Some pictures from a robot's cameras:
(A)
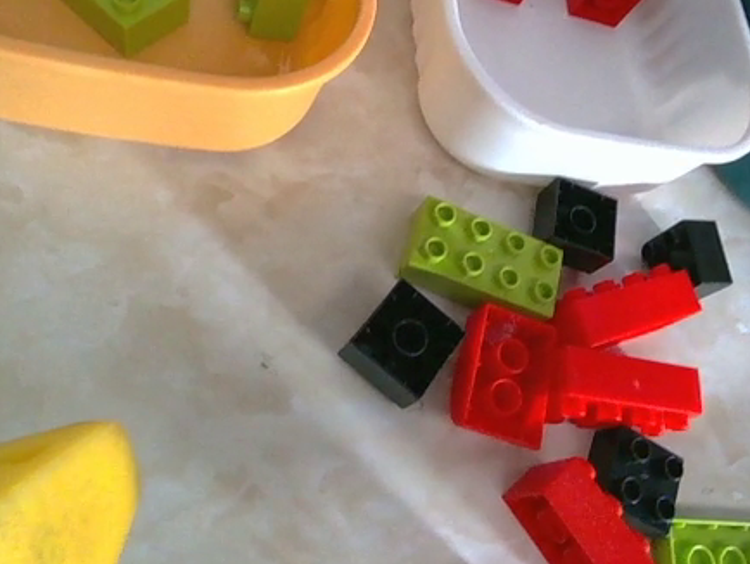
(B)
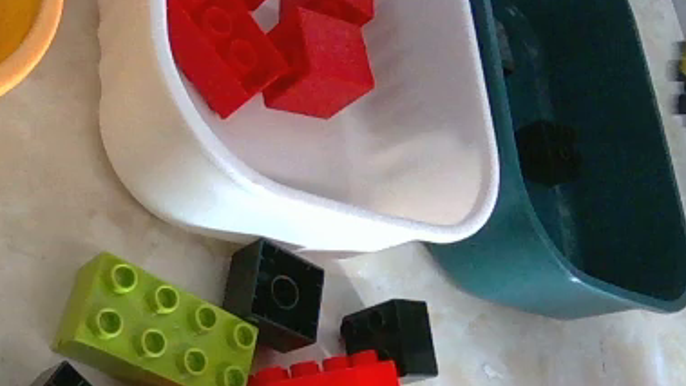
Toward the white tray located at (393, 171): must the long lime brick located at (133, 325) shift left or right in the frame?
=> right
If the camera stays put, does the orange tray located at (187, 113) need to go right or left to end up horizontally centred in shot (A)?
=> right
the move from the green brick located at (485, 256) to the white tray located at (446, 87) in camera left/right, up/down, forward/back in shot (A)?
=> left 0.6 in; up 2.7 in; back 0.0 in
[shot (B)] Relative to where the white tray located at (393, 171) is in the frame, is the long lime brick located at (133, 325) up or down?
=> down
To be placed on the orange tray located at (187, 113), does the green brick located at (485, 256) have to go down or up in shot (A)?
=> up
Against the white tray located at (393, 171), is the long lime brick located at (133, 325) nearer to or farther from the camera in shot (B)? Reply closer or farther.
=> closer
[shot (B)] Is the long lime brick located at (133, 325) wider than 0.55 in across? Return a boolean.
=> true
